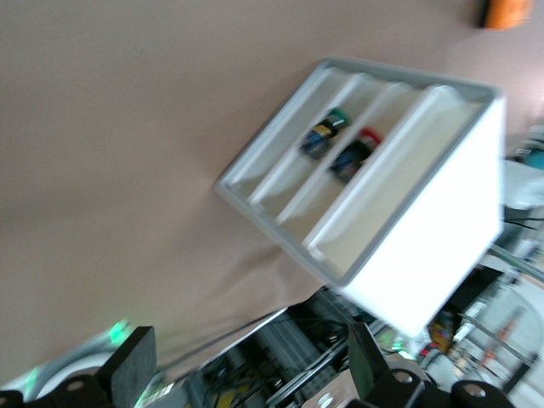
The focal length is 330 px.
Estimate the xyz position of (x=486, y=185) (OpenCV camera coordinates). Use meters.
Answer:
(0.293, -0.030, 0.451)

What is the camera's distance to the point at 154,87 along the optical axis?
415mm

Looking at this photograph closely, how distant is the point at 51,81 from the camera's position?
0.35 m

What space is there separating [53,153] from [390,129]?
41.5 centimetres

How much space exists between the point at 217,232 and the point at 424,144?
0.37m

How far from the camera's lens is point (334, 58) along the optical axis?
0.52 meters

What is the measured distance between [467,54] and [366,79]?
1.573 feet

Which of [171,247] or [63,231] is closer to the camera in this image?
[63,231]

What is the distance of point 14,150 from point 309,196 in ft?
1.15

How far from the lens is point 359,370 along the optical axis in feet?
0.42

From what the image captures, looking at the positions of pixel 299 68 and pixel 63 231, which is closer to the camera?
pixel 63 231

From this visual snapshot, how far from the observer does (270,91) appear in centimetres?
51.7

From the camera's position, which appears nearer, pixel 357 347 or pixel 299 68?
pixel 357 347

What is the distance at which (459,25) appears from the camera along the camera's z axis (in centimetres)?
70.8

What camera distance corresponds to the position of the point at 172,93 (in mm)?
432

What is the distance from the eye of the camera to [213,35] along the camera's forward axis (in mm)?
425

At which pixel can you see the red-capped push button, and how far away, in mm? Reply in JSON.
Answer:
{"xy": [354, 153], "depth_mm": 428}

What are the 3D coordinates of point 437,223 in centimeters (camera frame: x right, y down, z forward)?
(20.1, 1.9, 40.5)
